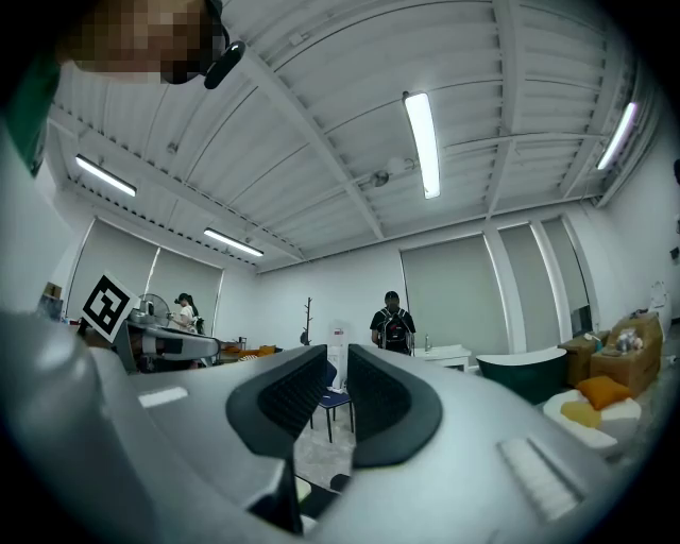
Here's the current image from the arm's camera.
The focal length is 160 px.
Q: How much distance separates the camera from the point at (386, 276) (feet)? Roughly is fine. Don't use digits.
A: Nine feet.
Q: What is the distance between the camera and the point at (368, 267) (feet)? Roughly is fine. Don't use digits.
A: Ten feet.
Q: the depth at the point at (302, 292) (feet)? Roughly is fine. Don't use digits.
A: Twelve feet.
Q: How much further away from here is the point at (339, 294) than the point at (408, 232) (feet)? Roughly is fine. Don't use digits.
A: Two feet.
Q: Not the pixel distance, the real one: how far is the point at (302, 292) from the point at (205, 243) (feet)? Roughly is fine. Don't use digits.
A: Nine feet.
Q: Does the point at (454, 332) or the point at (205, 243) sit farther from the camera?
A: The point at (205, 243).
